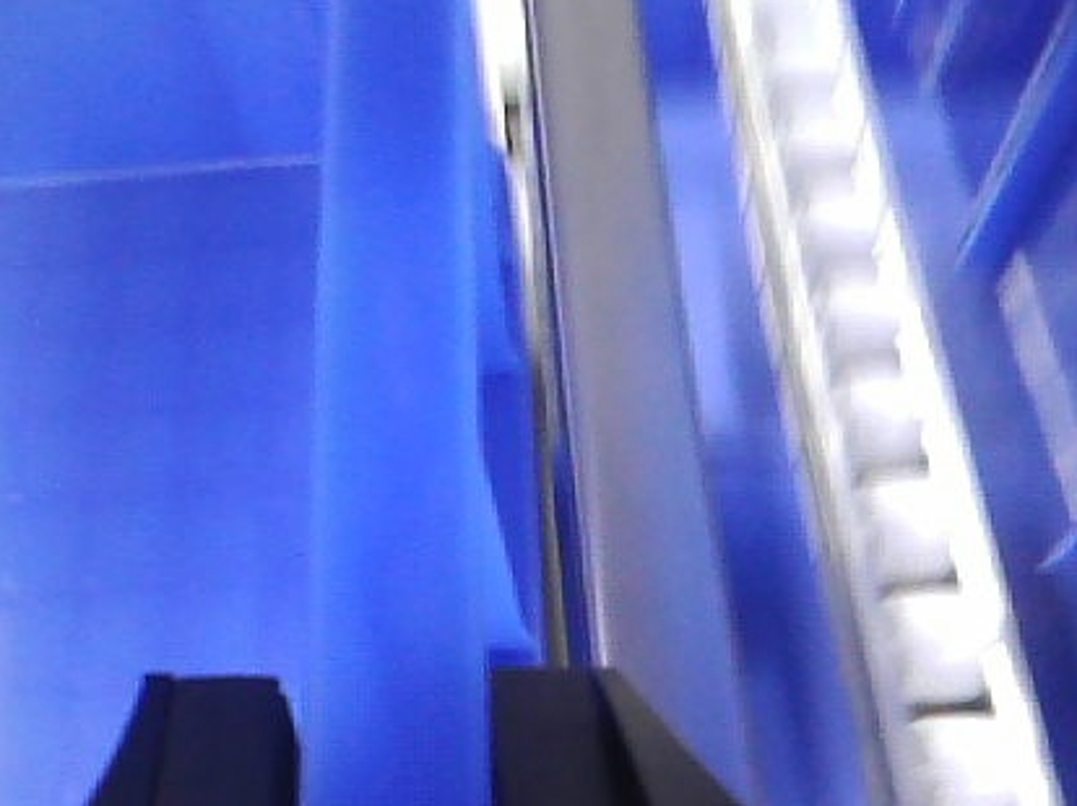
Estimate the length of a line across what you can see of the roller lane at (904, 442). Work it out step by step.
Physical size ≈ 4.4 cm
Endpoints: (805, 468), (961, 428)
Apparent size = √((961 - 805)² + (468 - 428)²) = 161 px
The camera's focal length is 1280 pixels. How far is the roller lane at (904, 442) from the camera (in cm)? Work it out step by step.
Depth = focal length · physical size / apparent size = 1280 · 4.4 / 161 = 35.0 cm
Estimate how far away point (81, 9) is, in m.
0.274
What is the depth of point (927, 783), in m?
0.318
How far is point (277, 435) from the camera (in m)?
0.301
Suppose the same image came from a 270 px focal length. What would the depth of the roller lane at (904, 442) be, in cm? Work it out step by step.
Depth = focal length · physical size / apparent size = 270 · 4.4 / 161 = 7.4 cm
